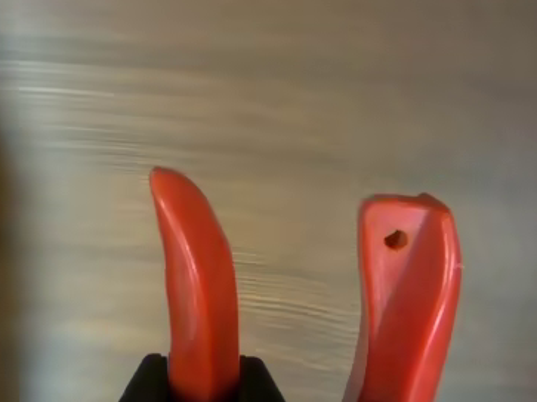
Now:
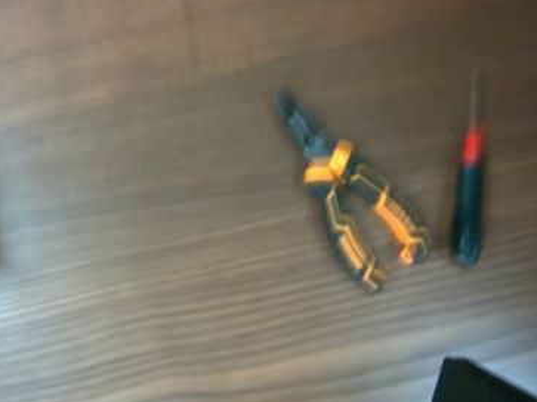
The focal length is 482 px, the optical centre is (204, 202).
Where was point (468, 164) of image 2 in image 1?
out of view
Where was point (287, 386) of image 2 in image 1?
out of view
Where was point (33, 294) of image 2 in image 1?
out of view
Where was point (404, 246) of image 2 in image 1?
out of view
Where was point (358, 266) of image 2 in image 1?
out of view
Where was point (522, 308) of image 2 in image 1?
out of view
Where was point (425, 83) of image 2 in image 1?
out of view
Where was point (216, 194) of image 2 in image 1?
out of view
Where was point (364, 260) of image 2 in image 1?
out of view
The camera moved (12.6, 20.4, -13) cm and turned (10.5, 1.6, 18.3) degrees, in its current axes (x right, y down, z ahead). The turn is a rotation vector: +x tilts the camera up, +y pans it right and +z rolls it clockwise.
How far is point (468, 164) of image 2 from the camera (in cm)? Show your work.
Same point in image 1: out of view, so can't triangulate
Depth by eye ≈ 35.0 cm
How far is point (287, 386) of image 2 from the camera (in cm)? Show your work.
Same point in image 1: out of view, so can't triangulate
Depth by eye ≈ 36.0 cm
